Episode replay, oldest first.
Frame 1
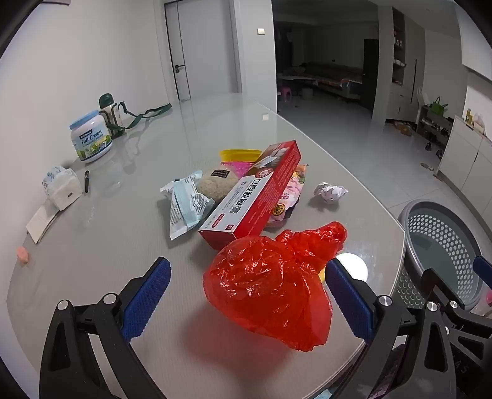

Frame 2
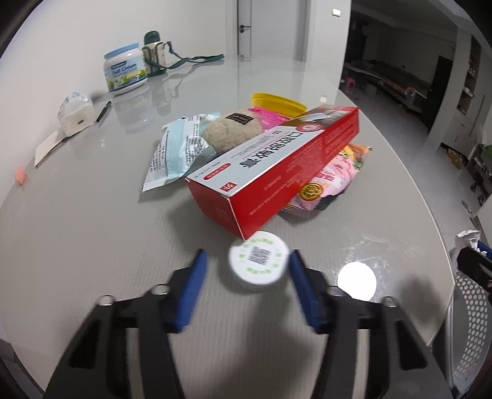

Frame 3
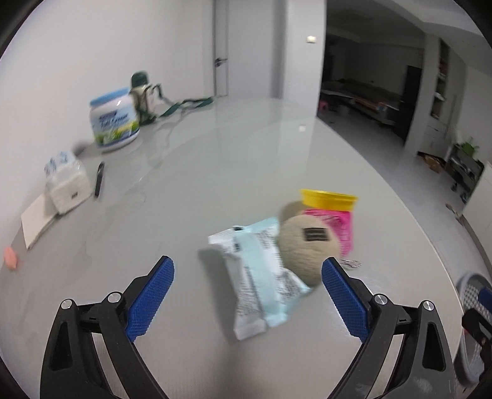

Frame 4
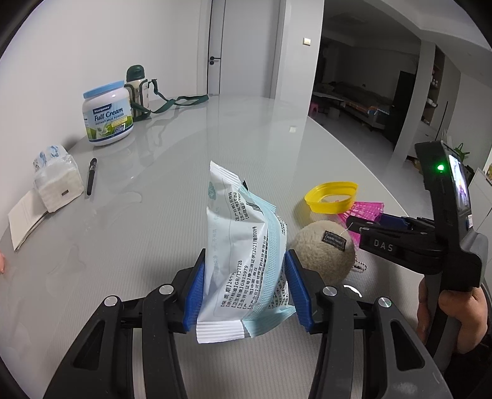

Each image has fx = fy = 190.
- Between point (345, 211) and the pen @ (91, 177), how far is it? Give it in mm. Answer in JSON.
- {"answer_mm": 421}
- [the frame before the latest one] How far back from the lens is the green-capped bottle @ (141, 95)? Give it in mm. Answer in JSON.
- {"answer_mm": 517}
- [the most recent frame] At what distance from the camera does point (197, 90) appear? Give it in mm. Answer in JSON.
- {"answer_mm": 1866}
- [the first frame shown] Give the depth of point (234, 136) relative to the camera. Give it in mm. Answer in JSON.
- {"answer_mm": 477}
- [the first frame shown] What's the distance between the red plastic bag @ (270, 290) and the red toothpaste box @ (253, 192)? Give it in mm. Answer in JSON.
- {"answer_mm": 138}
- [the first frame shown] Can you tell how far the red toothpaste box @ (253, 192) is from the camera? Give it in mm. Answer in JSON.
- {"answer_mm": 225}
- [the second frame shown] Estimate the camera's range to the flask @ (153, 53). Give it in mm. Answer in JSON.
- {"answer_mm": 509}
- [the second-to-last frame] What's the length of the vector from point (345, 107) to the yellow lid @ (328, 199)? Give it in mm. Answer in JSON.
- {"answer_mm": 4318}
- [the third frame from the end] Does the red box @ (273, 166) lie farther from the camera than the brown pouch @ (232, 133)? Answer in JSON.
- {"answer": false}
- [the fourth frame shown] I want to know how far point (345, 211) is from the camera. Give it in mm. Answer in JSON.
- {"answer_mm": 217}
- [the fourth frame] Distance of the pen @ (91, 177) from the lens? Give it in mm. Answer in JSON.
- {"answer_mm": 275}
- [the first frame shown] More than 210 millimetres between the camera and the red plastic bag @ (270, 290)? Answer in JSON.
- {"answer": false}
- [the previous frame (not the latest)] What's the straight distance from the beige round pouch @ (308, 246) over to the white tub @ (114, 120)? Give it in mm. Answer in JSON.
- {"answer_mm": 520}
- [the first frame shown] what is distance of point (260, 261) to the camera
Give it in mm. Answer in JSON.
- {"answer_mm": 118}
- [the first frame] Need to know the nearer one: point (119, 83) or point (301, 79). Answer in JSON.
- {"answer": "point (119, 83)"}
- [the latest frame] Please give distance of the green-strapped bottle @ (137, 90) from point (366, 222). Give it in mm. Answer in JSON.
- {"answer_mm": 685}
